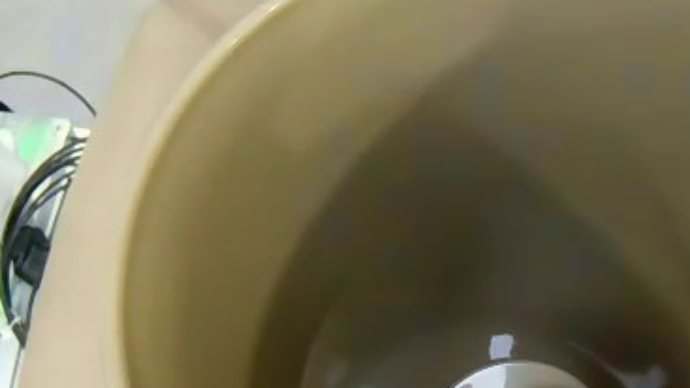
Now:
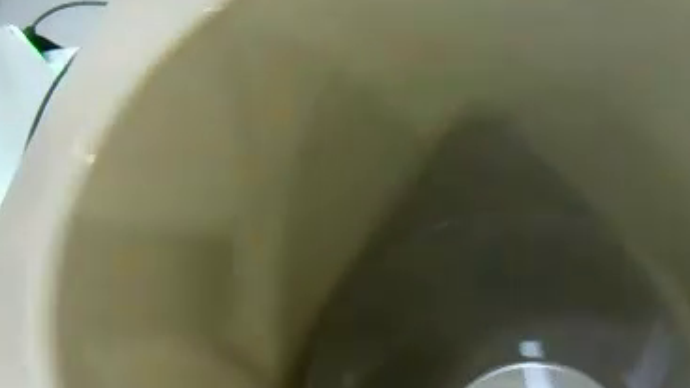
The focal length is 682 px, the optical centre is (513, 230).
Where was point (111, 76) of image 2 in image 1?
[102, 225]
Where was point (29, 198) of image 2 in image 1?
[55, 319]
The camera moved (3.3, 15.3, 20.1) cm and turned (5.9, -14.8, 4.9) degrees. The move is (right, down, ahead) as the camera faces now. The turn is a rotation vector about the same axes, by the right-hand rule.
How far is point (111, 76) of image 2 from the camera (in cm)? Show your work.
In image 1: (102, 225)
Lens distortion: too large to triangulate
Estimated depth ≈ 32.3 cm
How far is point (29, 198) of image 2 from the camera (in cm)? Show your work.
In image 1: (55, 319)
Lens distortion: too large to triangulate
Estimated depth ≈ 28.6 cm
